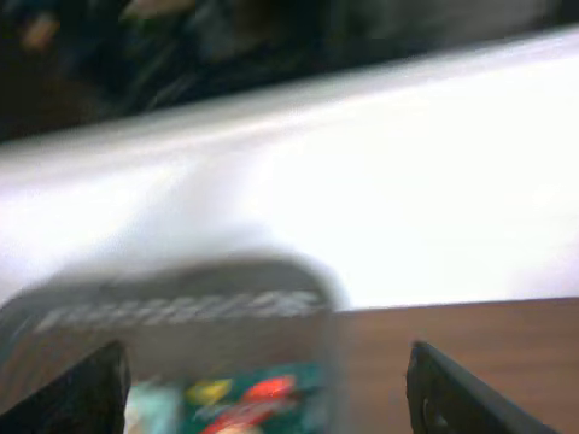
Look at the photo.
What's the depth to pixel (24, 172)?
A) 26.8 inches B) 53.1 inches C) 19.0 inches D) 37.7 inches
C)
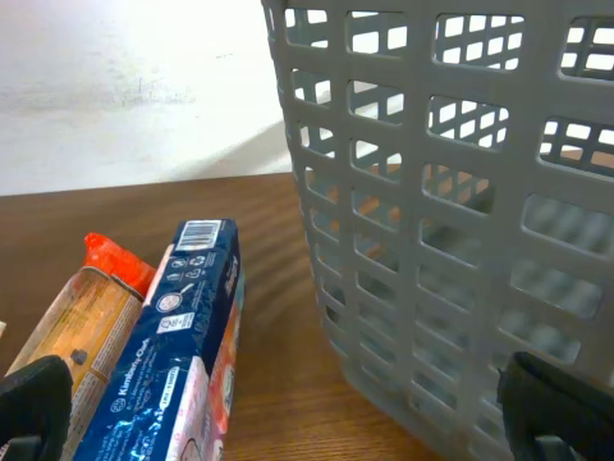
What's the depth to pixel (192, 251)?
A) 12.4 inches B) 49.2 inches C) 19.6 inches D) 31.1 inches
A)
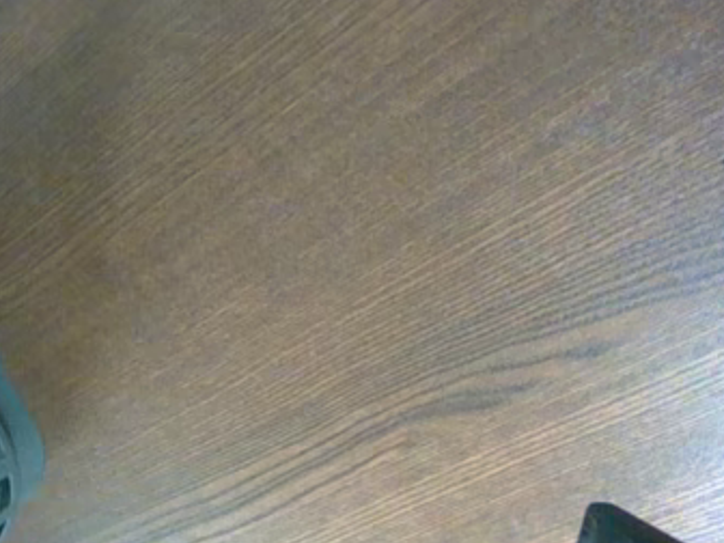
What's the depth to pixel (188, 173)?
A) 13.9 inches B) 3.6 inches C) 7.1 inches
A)
